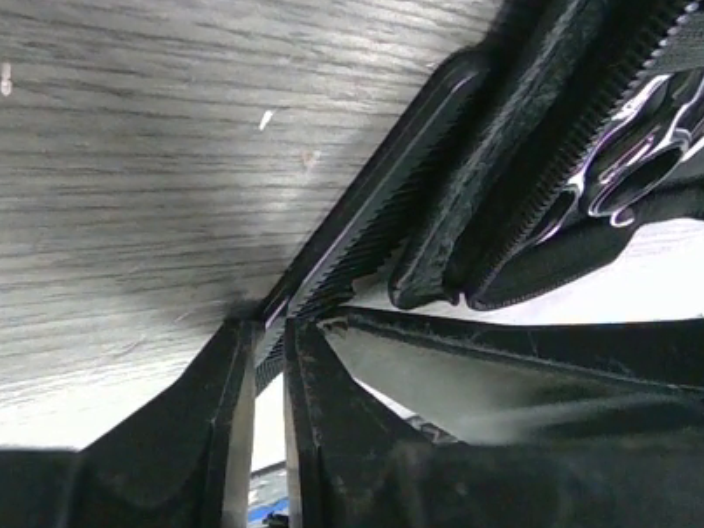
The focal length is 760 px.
How far away from the viewer does point (615, 425) sit?
Point (615, 425) lies at roughly 16.3 centimetres from the camera.
Camera-wise, point (241, 298) or point (27, 266), which is closer?
Of point (241, 298) and point (27, 266), nearest the camera position is point (27, 266).
Out of point (531, 210) and point (88, 278), which one is the farther away?
Measured from the camera, the farther of point (531, 210) and point (88, 278) is point (531, 210).
quick check: point (465, 282) or point (86, 299) closer to cam?
Weighing point (465, 282) against point (86, 299) for camera distance, the nearer is point (86, 299).
Any idea how far point (88, 278) is from point (465, 282)?
Point (465, 282) lies at a distance from point (88, 278) of about 7.8 centimetres.
In three-dimensional space, how far apart are point (531, 210) and point (27, 266)?
The actual distance between point (531, 210) and point (27, 266) is close to 8.2 centimetres.
